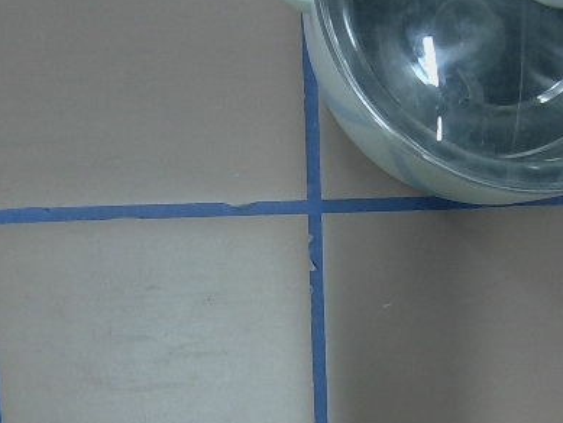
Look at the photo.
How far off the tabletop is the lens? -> approximately 0.487 metres
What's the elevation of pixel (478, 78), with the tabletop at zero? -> approximately 0.069 metres
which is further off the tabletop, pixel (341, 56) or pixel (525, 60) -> pixel (341, 56)
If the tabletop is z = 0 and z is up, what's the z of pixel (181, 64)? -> approximately 0.000 metres
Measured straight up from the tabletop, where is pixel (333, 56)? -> approximately 0.133 metres
